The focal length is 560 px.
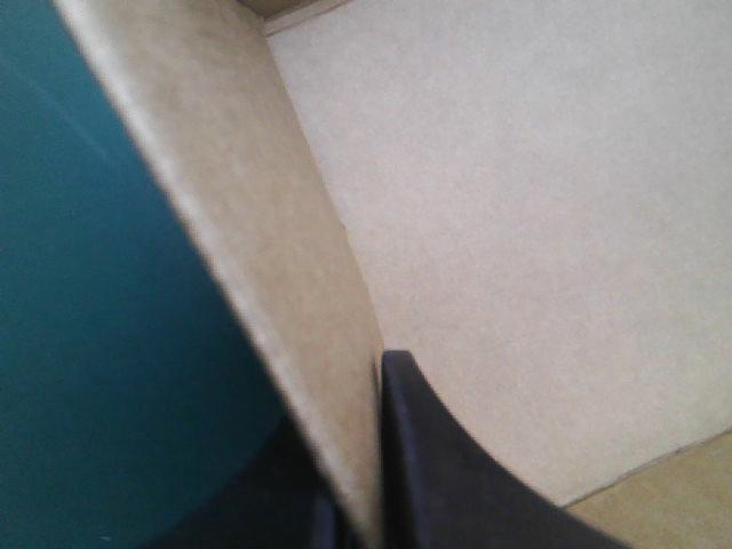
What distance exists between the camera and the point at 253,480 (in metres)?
0.073

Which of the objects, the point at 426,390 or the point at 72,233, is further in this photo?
the point at 72,233

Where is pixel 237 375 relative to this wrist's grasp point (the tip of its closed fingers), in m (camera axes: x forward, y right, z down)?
(0.049, -0.039, 0.007)

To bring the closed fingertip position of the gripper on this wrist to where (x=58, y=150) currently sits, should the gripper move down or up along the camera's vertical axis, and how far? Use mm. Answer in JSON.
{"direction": "up", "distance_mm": 58}

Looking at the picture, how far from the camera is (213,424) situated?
0.558ft

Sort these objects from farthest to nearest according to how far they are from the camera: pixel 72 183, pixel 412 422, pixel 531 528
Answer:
pixel 72 183 > pixel 412 422 > pixel 531 528

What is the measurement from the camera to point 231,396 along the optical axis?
0.557 feet

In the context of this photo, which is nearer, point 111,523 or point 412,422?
point 412,422

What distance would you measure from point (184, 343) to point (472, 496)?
118 millimetres

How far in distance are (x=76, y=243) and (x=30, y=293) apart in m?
0.020

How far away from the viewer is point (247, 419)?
6.79 inches

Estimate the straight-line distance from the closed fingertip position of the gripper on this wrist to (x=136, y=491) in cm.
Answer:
9.5

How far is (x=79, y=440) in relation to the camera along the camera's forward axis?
0.164m

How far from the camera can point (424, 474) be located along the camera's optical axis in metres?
0.074

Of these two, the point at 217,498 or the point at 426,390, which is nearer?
the point at 217,498

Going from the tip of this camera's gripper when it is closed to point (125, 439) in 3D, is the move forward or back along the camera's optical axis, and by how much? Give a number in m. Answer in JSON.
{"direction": "forward", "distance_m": 0.046}

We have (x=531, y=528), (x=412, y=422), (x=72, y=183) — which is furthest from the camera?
(x=72, y=183)

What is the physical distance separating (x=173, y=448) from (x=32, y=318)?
5.5 centimetres

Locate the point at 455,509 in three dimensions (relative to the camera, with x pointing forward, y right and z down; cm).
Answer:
(6.5, 1.1, 3.0)

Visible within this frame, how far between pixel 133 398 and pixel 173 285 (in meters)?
0.035

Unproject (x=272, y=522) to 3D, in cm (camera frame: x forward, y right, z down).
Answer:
(6.3, -1.0, 3.1)

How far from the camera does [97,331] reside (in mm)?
163

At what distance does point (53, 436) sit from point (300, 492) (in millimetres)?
126

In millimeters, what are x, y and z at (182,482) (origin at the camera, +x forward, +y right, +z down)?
(172, -54, 71)

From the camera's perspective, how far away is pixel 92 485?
0.551 ft

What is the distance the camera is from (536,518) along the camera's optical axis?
0.063 m

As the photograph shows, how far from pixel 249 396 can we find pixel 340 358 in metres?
0.085
